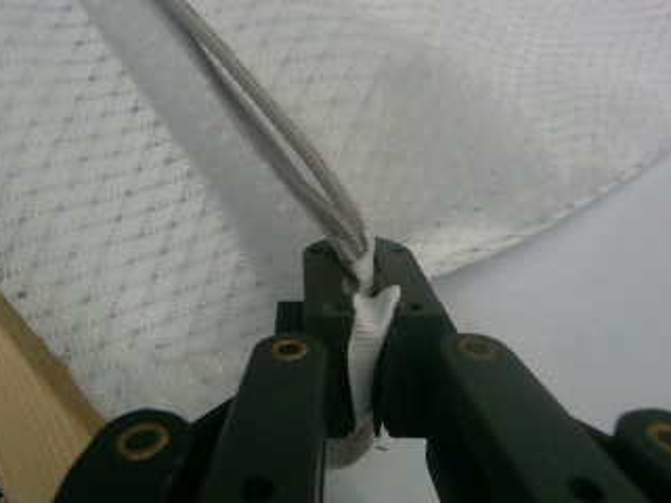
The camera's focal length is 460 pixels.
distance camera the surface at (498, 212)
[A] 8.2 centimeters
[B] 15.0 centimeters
B
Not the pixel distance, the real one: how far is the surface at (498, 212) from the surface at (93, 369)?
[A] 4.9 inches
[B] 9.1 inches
A
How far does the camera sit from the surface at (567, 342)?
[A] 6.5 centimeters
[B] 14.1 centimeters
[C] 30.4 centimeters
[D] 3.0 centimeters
B
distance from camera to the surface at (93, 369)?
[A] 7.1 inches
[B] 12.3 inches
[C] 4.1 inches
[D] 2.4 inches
C
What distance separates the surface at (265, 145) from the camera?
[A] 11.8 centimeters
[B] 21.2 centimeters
A
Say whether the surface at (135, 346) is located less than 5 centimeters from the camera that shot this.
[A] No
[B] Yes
A
